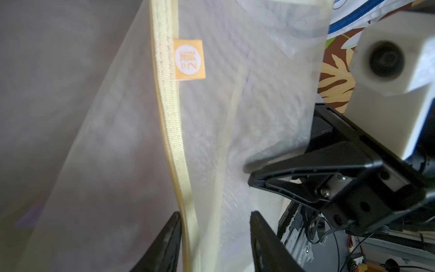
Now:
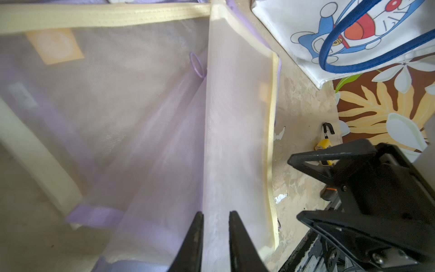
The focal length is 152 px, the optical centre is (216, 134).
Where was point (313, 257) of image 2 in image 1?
[294, 230]
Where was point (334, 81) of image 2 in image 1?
[305, 51]
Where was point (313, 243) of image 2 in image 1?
[294, 217]
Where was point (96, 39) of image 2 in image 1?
out of view
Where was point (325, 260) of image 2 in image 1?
[305, 230]
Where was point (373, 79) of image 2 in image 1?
[342, 47]
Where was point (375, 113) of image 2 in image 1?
[345, 81]
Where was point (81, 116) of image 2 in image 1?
out of view
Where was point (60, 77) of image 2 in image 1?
out of view
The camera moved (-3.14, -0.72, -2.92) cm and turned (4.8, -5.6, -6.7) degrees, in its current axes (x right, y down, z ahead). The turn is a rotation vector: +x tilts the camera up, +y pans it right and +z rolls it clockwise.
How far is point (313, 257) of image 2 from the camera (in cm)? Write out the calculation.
Match in image 1: (294, 230)
Lens distortion: small, but non-square pixels can throw off triangulation
Depth ≈ 30.0 cm
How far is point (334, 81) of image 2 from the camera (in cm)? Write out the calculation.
Match in image 1: (305, 51)
Lens distortion: small, but non-square pixels can throw off triangulation
Depth ≈ 61.4 cm
